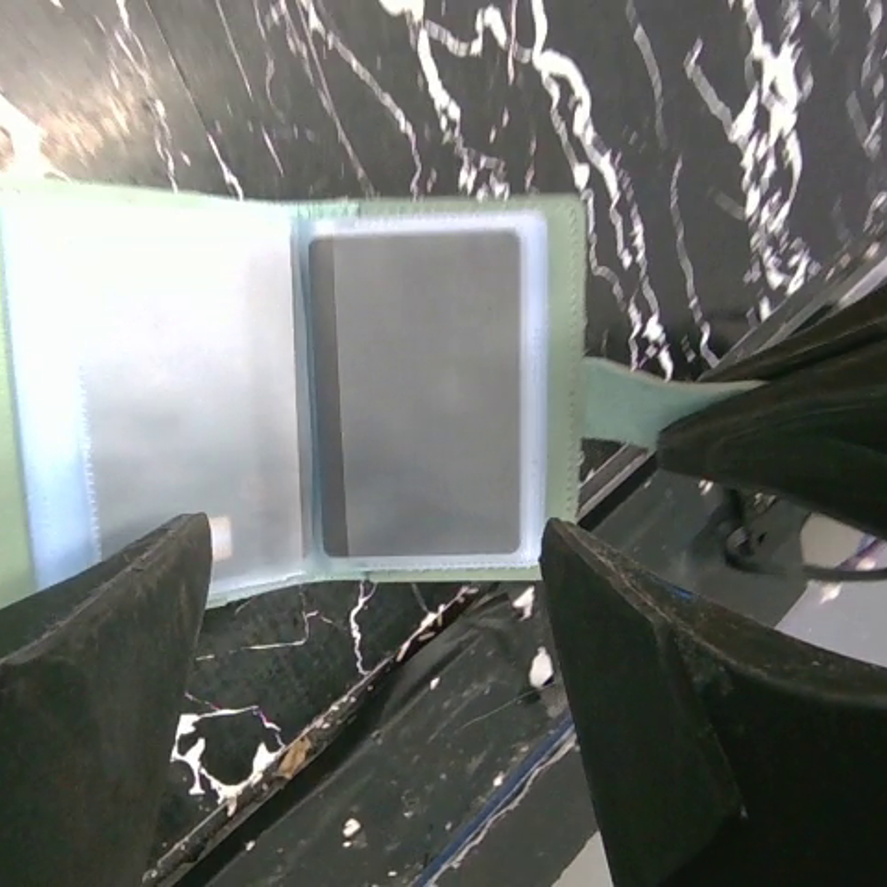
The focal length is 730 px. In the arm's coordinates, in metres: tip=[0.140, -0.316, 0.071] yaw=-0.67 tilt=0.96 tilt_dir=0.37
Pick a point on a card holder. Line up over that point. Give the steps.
Card holder: at (346, 379)
Going straight down, the gripper lands at: (268, 505)
Offset right in the picture ≈ 0.019 m
Offset up in the picture ≈ 0.033 m
Picture right, in the arm's axes = (cos(yaw), sin(yaw)) = (cos(-0.67), sin(-0.67)) = (0.784, -0.621)
Picture up, in the arm's axes = (-sin(yaw), cos(yaw)) = (0.621, 0.784)
Move = offset right · picture right + offset up · picture up = 0.019 · (0.784, -0.621) + 0.033 · (0.621, 0.784) = (0.035, 0.014) m
New position = tip + move = (0.140, -0.316) + (0.035, 0.014) = (0.175, -0.302) m
Length of the move = √(0.035² + 0.014²) = 0.038 m
Lined up already (within 0.02 m)? 0.038 ≥ 0.02, so no
